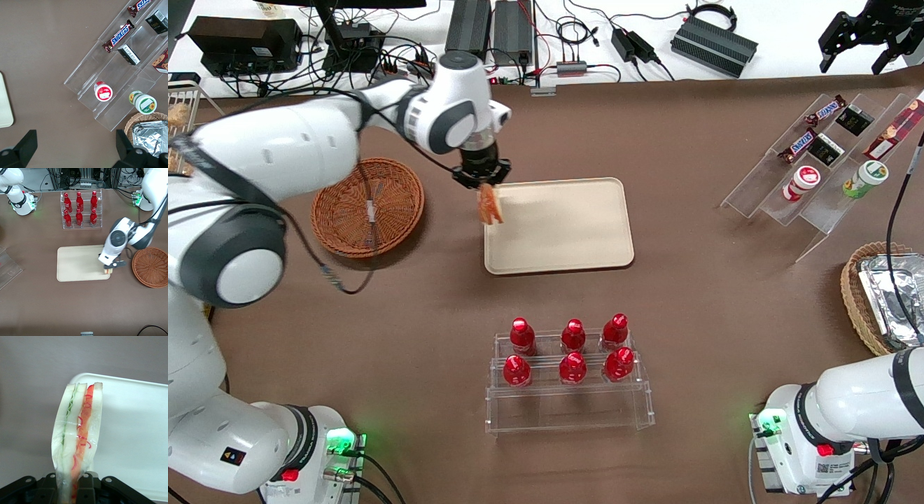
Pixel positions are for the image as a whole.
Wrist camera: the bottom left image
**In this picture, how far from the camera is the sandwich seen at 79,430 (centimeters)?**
13.3 cm

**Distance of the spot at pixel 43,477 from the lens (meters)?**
0.117 m

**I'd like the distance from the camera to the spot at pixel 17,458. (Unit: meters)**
0.311 m

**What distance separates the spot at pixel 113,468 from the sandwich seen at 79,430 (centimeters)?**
22.1 cm

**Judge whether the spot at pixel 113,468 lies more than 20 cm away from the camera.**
Yes

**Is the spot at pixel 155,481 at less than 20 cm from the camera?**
No

